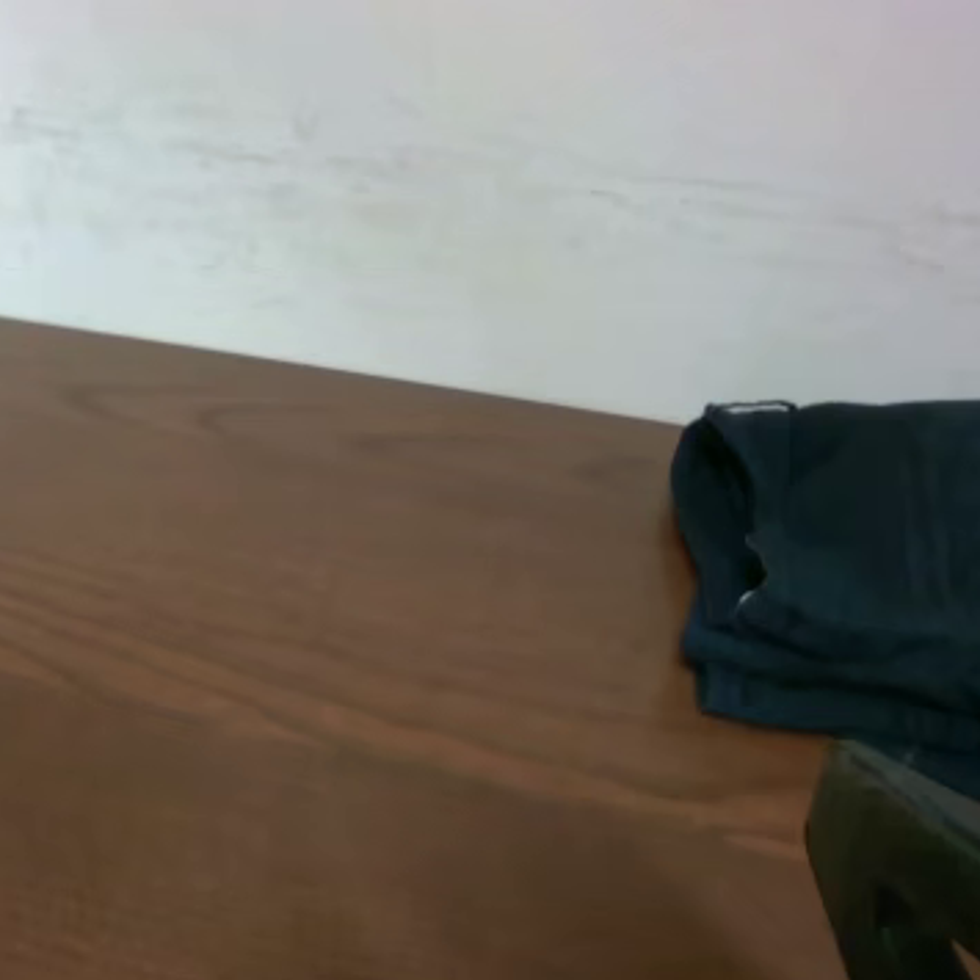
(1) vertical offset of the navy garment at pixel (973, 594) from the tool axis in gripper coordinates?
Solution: 0.138 m down
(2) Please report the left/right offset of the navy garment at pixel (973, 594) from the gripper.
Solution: 0.275 m right
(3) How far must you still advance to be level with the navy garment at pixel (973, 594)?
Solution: roughly 0.278 m
